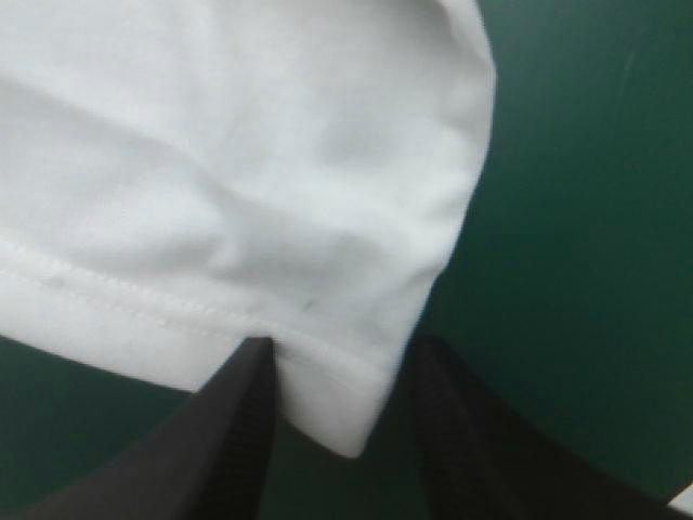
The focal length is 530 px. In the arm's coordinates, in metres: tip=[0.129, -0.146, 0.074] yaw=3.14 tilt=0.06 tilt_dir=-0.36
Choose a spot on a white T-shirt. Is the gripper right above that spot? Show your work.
White T-shirt: pixel (218, 195)
Spot straight below the gripper: (349, 374)
Offset right in the image ≈ -0.025 m
Offset up in the image ≈ 0.043 m
Image right, in the arm's axes = (cos(yaw), sin(yaw)) = (cos(3.14), sin(3.14)) = (-1.000, 0.002)
Image up, in the arm's axes = (-sin(yaw), cos(yaw)) = (-0.002, -1.000)
Move = offset right × image right + offset up × image up = -0.025 × (-1.000, 0.002) + 0.043 × (-0.002, -1.000) = (0.025, -0.043) m
New position = tip + move = (0.129, -0.146) + (0.025, -0.043) = (0.154, -0.189) m
Length of the move = √(0.025² + (-0.043)²) = 0.050 m
Lined up (within 0.02 m)? 0.050 ≥ 0.02, so no
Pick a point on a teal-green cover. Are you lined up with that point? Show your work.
Teal-green cover: pixel (585, 217)
Spot straight below the gripper: (349, 374)
Offset right in the image ≈ 0.046 m
Offset up in the image ≈ 0.037 m
Image right, in the arm's axes = (cos(yaw), sin(yaw)) = (cos(3.14), sin(3.14)) = (-1.000, 0.002)
Image up, in the arm's axes = (-sin(yaw), cos(yaw)) = (-0.002, -1.000)
Move = offset right × image right + offset up × image up = 0.046 × (-1.000, 0.002) + 0.037 × (-0.002, -1.000) = (-0.046, -0.037) m
New position = tip + move = (0.129, -0.146) + (-0.046, -0.037) = (0.083, -0.183) m
Length of the move = √((-0.046)² + (-0.037)²) = 0.059 m
Lined up (within 0.02 m)? 0.059 ≥ 0.02, so no
